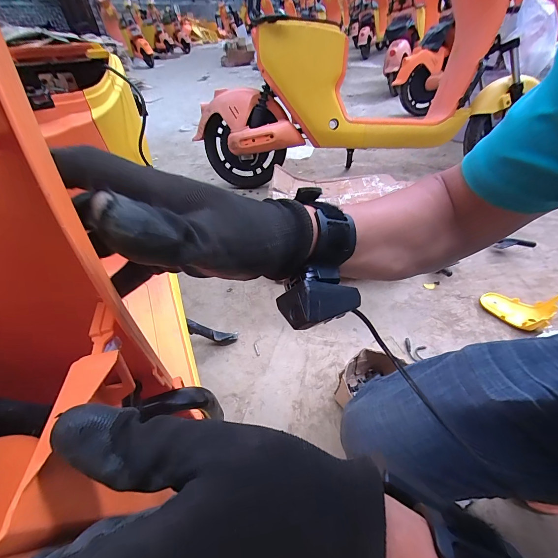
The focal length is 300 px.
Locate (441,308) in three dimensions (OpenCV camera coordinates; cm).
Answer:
(44.8, 8.1, 83.4)

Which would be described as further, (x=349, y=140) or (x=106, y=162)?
(x=349, y=140)

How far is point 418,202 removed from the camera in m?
0.292

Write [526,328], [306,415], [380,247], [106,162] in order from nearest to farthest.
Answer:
1. [106,162]
2. [380,247]
3. [306,415]
4. [526,328]

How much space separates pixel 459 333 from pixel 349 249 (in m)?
0.701

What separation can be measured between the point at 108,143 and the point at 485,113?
123.4 centimetres

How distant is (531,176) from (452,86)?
1.090 meters

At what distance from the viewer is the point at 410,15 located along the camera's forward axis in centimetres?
173.1

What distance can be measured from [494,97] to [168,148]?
4.686ft

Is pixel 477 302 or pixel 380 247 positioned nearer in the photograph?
pixel 380 247

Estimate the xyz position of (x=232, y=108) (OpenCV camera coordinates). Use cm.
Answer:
(-17.0, -63.2, 112.0)

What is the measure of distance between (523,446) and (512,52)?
1.262 meters

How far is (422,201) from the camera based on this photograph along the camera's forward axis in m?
0.293

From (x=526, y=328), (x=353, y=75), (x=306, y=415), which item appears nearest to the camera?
(x=306, y=415)

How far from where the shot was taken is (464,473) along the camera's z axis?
1.057 ft

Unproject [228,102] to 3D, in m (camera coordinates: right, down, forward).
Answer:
(-0.188, -0.653, 1.116)

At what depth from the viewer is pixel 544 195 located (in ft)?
0.801

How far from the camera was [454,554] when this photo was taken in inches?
4.30

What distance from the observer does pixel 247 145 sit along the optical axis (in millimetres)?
1172

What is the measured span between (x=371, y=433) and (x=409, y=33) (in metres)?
2.264

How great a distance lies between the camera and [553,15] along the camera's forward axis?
114.8 cm

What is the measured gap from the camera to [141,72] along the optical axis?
7.583 ft

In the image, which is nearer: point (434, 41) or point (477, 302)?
point (477, 302)
